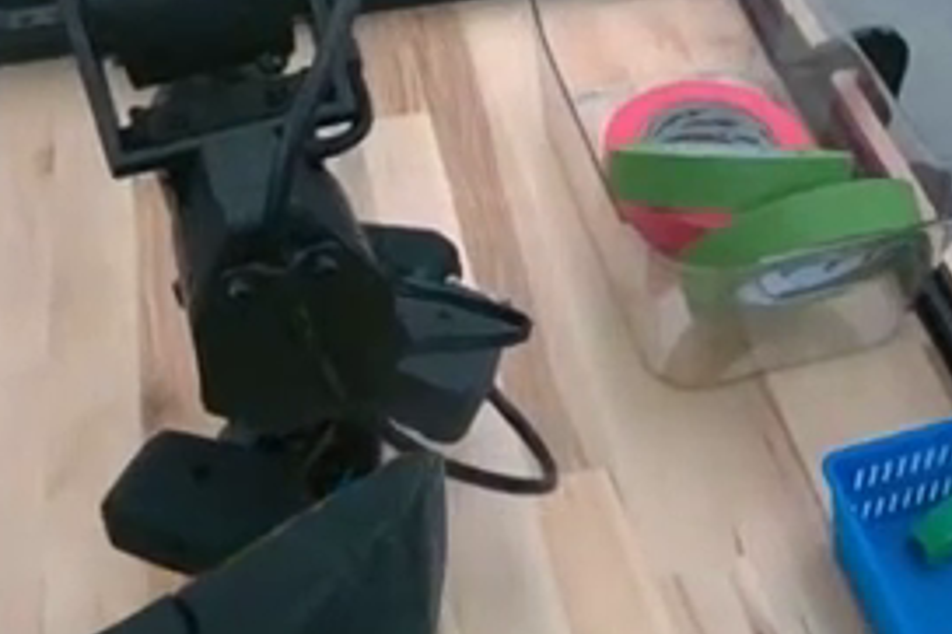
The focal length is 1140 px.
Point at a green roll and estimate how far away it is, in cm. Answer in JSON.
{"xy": [670, 176], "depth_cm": 53.1}
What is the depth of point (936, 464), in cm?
51.4
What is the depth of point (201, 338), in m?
0.312
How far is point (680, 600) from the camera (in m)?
0.507
